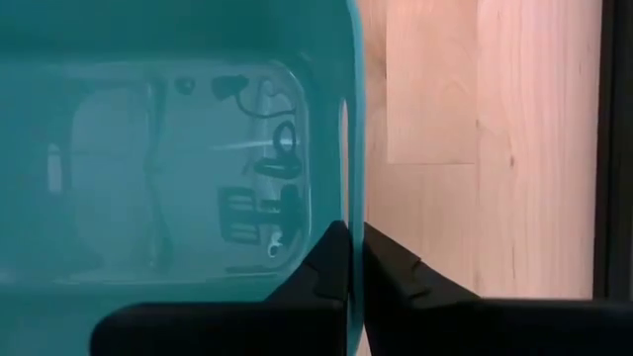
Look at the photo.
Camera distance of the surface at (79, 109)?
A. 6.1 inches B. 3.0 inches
A.
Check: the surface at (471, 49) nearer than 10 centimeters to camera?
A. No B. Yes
A.
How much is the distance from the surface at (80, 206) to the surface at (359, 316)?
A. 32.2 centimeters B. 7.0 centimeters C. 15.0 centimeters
C.
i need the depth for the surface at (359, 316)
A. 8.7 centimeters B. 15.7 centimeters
A.
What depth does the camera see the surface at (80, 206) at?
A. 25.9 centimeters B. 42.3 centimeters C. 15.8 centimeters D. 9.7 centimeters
C.
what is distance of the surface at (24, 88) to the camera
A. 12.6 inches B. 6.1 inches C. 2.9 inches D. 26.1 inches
B.
